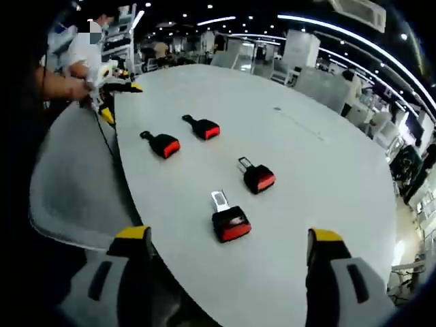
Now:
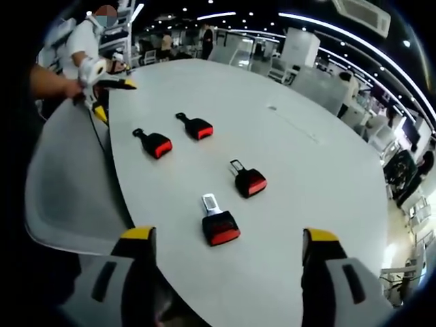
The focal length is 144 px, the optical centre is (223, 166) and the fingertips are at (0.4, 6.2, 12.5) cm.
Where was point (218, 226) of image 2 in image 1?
[228, 222]
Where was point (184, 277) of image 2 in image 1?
[196, 276]
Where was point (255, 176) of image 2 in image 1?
[264, 172]
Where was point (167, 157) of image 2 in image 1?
[176, 156]
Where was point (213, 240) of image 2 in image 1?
[224, 236]
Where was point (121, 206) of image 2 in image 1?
[130, 206]
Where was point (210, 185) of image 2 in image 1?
[219, 183]
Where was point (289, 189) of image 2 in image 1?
[297, 184]
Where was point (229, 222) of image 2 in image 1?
[239, 217]
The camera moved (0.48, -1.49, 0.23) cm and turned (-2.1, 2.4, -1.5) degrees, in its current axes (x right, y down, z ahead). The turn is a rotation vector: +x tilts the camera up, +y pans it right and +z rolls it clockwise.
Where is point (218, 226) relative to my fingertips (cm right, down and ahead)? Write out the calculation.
Match in image 1: (228, 222)
Lens distortion: too large to triangulate
Depth: about 20.0 cm
Right of the camera: about -0.8 cm
Down from the camera: about 8.9 cm
Offset = (right, down, depth) - fingertips = (-0.8, 8.9, 20.0) - (0.4, 6.2, 12.5) = (-1.2, 2.7, 7.5) cm
Between the fingers? no
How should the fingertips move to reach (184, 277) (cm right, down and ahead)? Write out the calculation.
Match in image 1: (196, 276)
Lens distortion: too large to triangulate
Depth: about 15.8 cm
Right of the camera: about -5.6 cm
Down from the camera: about 16.2 cm
Offset = (right, down, depth) - fingertips = (-5.6, 16.2, 15.8) - (0.4, 6.2, 12.5) = (-6.0, 10.0, 3.3) cm
Between the fingers? no
